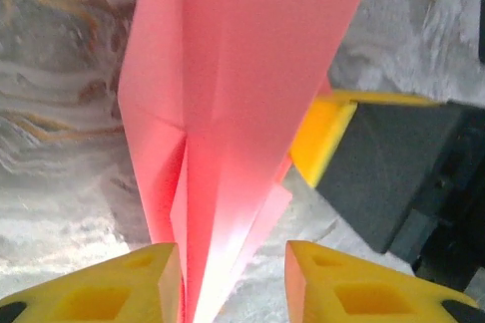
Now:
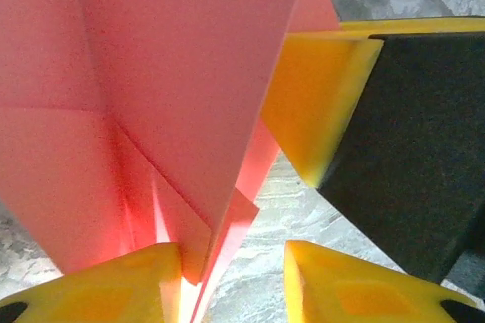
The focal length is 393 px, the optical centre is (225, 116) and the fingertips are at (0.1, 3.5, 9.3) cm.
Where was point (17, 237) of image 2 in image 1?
[116, 226]
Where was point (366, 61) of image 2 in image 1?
[347, 114]
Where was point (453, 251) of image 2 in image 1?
[392, 231]
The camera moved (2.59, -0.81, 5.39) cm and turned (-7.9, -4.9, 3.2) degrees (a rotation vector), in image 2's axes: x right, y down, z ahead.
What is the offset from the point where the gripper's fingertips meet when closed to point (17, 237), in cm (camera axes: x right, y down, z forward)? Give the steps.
In image 1: (116, 226)
Lens distortion: small
With the camera's turn undone = (116, 226) rotated by (7.9, 4.9, -3.2) degrees = (159, 173)
Disparity in x = 159 − 17 = 142 px
Pixels from centre = 159 − 225 = -66 px
Depth = (focal length × move right − pixels from centre × move ahead) ÷ disparity = (393 × 2.59 − (-66) × 5.39) ÷ 142 = (1017.87 − (-355.74)) ÷ 142 = 1373.61 ÷ 142 = 9.7 cm
Right of the camera = (x − centre x) × depth ÷ focal length = (17 − 225) × 9.7 ÷ 393 = -5.1 cm
Down from the camera = (y − centre y) × depth ÷ focal length = (237 − 116) × 9.7 ÷ 393 = 3.0 cm
Offset = (right, down, depth) − fingertips = (-5.1, 3.0, 9.7) − (0.1, 3.5, 9.3) = (-5.2, -0.5, 0.4) cm
Would the fingertips close on that exact spot? no
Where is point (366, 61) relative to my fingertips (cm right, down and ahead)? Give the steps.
In image 1: (347, 114)
Lens distortion: small
With the camera's turn undone = (347, 114) rotated by (7.9, 4.9, -3.2) degrees = (385, 50)
Disparity in x = 385 − 366 = 19 px
Pixels from centre = 385 − 225 = 160 px
Depth = (focal length × move right − pixels from centre × move ahead) ÷ disparity = (393 × 2.59 − 160 × 5.39) ÷ 19 = (1017.87 − 862.4) ÷ 19 = 155.47 ÷ 19 = 8.2 cm
Right of the camera = (x − centre x) × depth ÷ focal length = (366 − 225) × 8.2 ÷ 393 = 2.9 cm
Down from the camera = (y − centre y) × depth ÷ focal length = (61 − 116) × 8.2 ÷ 393 = -1.1 cm
Offset = (right, down, depth) − fingertips = (2.9, -1.1, 8.2) − (0.1, 3.5, 9.3) = (2.8, -4.6, -1.1) cm
Would the fingertips close on that exact spot? no
